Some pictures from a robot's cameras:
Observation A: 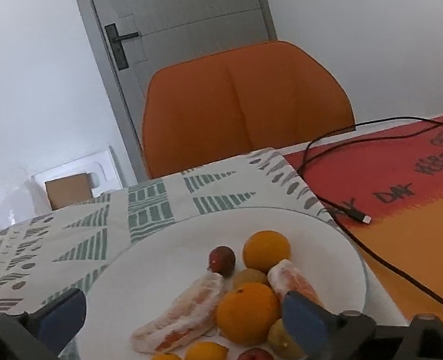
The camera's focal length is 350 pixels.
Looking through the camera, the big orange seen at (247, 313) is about 20.6 cm away.
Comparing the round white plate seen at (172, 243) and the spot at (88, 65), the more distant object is the spot at (88, 65).
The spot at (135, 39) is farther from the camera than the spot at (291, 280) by 133.2 cm.
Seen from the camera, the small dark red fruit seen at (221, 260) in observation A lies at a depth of 27.9 cm.
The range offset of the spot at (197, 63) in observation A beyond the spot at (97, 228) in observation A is 36.1 cm.
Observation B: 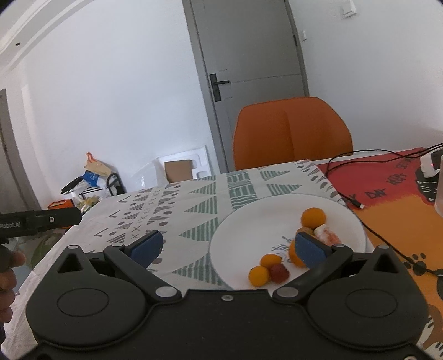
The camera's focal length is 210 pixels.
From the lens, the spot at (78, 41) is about 129.8 cm away.
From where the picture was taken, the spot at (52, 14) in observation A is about 141.5 cm away.
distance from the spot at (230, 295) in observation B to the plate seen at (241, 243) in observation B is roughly 24.4 cm
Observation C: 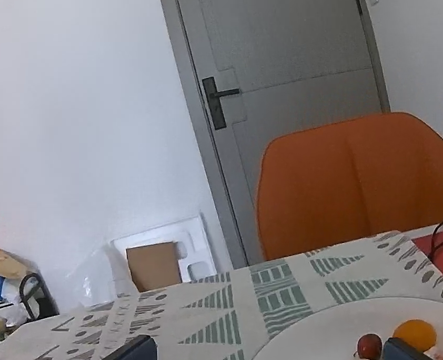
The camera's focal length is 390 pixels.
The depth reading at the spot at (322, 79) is 169.4 cm.
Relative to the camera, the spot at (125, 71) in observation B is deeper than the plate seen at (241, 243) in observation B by 119.4 cm.
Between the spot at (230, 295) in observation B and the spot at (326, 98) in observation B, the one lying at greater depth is the spot at (326, 98) in observation B.
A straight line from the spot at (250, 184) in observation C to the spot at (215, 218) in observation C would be 22.7 cm long.
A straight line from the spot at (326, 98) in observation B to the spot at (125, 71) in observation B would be 167.1 cm long.
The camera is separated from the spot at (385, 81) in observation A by 95.0 cm.
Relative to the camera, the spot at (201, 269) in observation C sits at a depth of 182.4 cm.
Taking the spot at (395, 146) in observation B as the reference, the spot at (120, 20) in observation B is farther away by 58.1 cm.
